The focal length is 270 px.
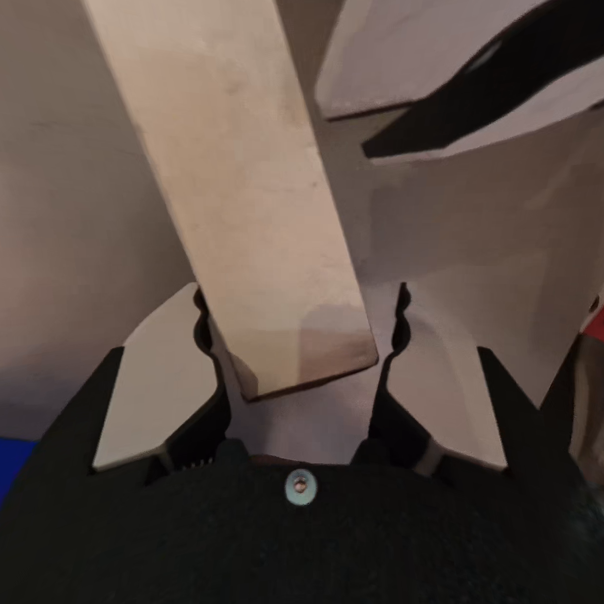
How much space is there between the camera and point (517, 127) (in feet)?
0.228

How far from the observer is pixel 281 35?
7.7 centimetres

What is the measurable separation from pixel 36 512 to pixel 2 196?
0.227 metres

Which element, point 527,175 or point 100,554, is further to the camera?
point 527,175

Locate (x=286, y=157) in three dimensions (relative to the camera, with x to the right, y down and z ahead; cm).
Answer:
(-0.5, -4.5, 8.4)

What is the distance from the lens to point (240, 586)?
1.53 inches

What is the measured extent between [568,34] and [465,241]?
158 millimetres

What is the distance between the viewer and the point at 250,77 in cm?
7.9

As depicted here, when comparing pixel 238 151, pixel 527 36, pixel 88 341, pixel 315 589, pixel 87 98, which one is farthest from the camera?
pixel 88 341

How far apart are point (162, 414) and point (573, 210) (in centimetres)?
28.6

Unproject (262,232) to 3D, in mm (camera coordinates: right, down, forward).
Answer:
(-13, -23, 88)

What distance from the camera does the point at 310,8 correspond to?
168mm

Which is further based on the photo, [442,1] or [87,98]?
[87,98]

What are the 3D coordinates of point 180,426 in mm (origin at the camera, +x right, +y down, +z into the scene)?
(-28, 29, 63)

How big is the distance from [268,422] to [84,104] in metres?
0.254

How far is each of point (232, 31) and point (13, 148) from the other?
0.196m

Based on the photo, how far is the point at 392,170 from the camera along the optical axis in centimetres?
18.7

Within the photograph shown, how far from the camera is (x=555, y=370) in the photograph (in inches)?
8.60

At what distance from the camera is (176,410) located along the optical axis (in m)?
0.067

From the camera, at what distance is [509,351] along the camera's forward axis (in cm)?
21.4

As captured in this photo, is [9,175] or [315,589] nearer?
[315,589]

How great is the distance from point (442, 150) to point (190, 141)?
2.88 inches

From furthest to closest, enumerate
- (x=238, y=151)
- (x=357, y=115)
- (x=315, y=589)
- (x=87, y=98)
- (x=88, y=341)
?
(x=88, y=341)
(x=87, y=98)
(x=357, y=115)
(x=238, y=151)
(x=315, y=589)
